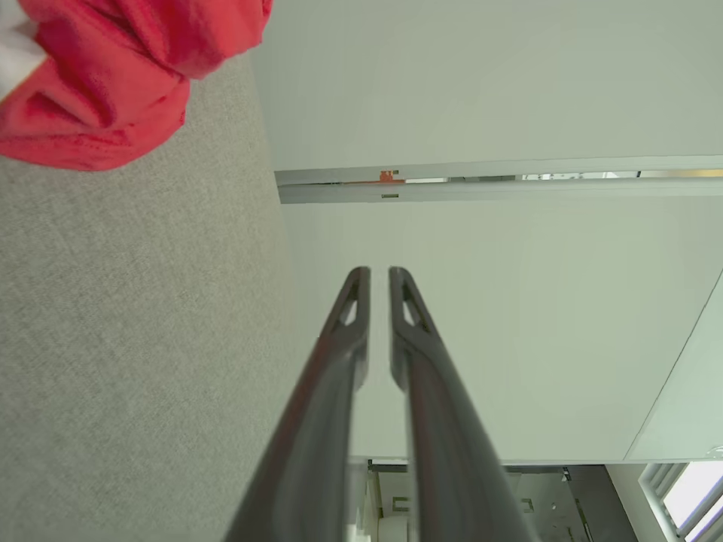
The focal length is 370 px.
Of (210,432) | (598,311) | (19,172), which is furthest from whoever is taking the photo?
(598,311)

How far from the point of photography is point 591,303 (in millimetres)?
853

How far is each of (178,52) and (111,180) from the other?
70 mm

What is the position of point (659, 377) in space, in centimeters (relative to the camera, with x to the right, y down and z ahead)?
(80.6, 28.9, 96.0)

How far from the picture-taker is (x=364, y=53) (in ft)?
2.02

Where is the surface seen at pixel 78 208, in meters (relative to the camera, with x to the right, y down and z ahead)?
(-0.125, -0.028, 0.161)

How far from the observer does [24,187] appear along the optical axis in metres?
0.14

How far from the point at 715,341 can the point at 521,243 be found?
24.87 inches

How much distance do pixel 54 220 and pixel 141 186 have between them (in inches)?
2.12

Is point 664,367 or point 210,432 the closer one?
point 210,432

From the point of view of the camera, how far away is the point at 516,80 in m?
0.61

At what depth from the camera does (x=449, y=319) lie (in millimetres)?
912

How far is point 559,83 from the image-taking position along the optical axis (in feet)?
2.00

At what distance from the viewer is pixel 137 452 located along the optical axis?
0.644 ft

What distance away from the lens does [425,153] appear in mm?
698

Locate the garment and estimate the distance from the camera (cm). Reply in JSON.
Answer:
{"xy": [89, 97], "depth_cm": 13.0}

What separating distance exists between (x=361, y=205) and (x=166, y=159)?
22.47 inches

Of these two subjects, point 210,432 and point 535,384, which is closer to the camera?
point 210,432
